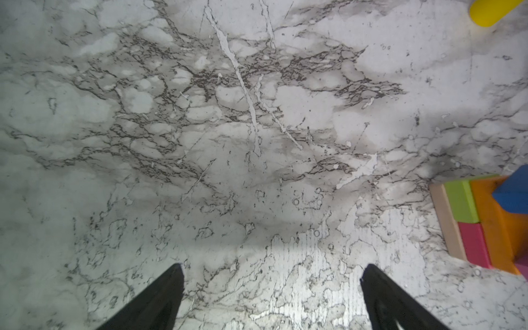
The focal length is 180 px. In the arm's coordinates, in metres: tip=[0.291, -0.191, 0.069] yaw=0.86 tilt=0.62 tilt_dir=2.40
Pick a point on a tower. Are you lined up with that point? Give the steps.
Tower: at (486, 222)
Going straight down, the gripper lands at: (268, 244)
Offset right in the picture ≈ 0.153 m
Offset up in the picture ≈ 0.021 m
Picture right, in the arm's axes = (cos(yaw), sin(yaw)) = (cos(0.86), sin(0.86)) = (0.652, 0.758)
Picture up, in the arm's axes = (-sin(yaw), cos(yaw)) = (-0.758, 0.652)
Move = offset right * picture right + offset up * picture up = 0.153 * (0.652, 0.758) + 0.021 * (-0.758, 0.652) = (0.084, 0.130) m
Target = tip + move = (0.291, -0.191) + (0.084, 0.130) = (0.375, -0.061) m
Length of the move = sqrt(0.084^2 + 0.130^2) = 0.155 m
Lined up (within 0.02 m)? 0.155 >= 0.02, so no
